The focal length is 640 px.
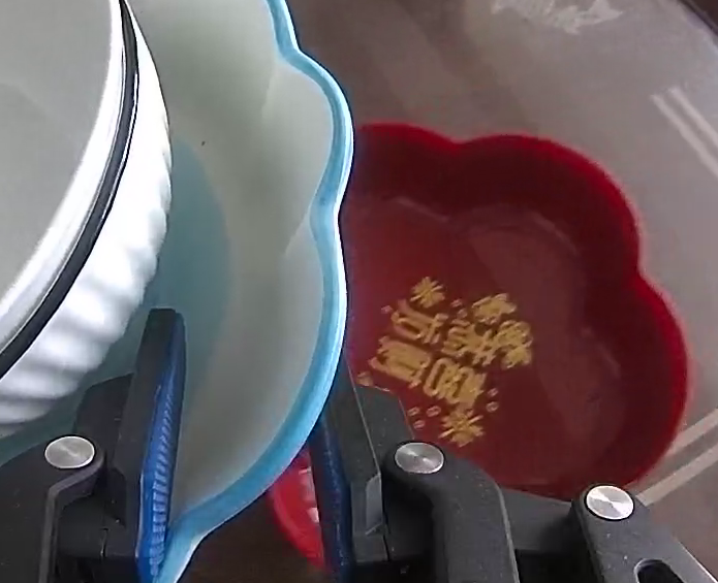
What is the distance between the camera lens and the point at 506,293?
258mm

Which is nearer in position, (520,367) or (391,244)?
(520,367)

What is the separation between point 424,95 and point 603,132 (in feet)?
0.336

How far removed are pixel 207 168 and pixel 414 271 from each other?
0.151 metres

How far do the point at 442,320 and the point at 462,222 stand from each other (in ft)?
0.149

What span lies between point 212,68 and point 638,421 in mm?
184

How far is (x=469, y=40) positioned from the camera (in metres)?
0.359

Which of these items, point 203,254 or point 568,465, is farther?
point 568,465

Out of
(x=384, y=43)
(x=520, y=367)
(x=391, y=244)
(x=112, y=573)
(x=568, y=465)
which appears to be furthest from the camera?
(x=384, y=43)

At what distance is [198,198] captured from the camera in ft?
0.407

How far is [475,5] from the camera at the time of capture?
0.374 metres

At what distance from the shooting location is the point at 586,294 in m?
0.248

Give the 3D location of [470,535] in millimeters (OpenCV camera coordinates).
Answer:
(14, 29, 71)

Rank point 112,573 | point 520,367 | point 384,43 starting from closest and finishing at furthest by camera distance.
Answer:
point 112,573
point 520,367
point 384,43

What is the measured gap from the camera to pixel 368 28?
37.1 cm

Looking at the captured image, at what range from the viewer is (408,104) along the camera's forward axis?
337 mm

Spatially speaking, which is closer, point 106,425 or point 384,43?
point 106,425

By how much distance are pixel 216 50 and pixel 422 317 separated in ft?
0.503

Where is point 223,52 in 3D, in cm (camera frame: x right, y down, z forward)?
(-2.7, -5.0, 12.3)

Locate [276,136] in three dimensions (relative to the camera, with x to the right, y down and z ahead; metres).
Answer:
(-0.015, -0.028, 0.114)

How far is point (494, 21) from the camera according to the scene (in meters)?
0.367

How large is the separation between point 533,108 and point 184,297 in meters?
0.266

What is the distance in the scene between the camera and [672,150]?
0.309m
